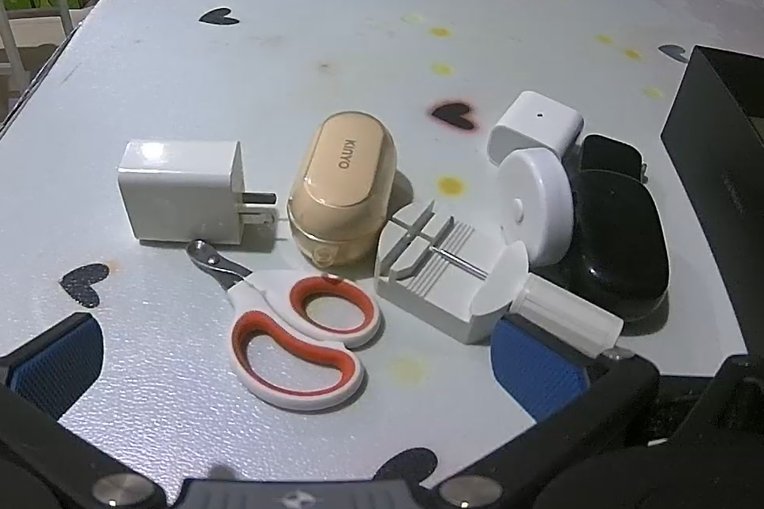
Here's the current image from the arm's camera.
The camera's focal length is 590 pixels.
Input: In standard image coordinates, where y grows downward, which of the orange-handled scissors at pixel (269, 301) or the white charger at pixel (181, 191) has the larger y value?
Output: the orange-handled scissors
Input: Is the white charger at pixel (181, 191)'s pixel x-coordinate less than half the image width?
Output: yes
